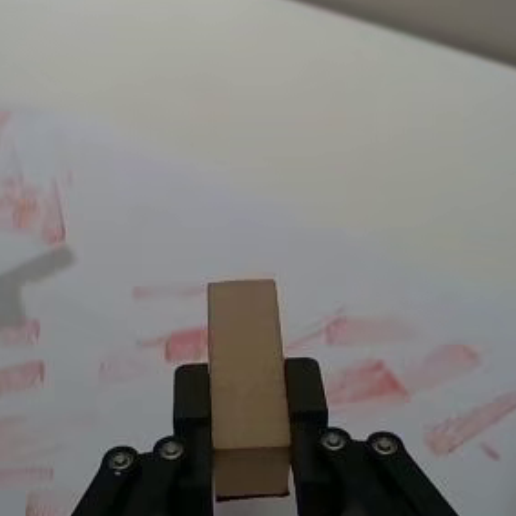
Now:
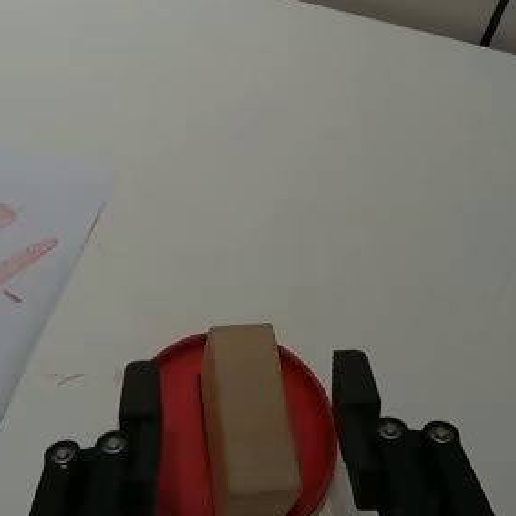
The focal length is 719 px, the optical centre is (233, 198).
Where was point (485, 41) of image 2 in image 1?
out of view
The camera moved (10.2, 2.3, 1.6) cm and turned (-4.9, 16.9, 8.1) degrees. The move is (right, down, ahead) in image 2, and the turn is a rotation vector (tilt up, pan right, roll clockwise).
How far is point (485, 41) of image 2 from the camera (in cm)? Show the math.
In image 1: out of view, so can't triangulate
Depth by eye ≈ 40.6 cm
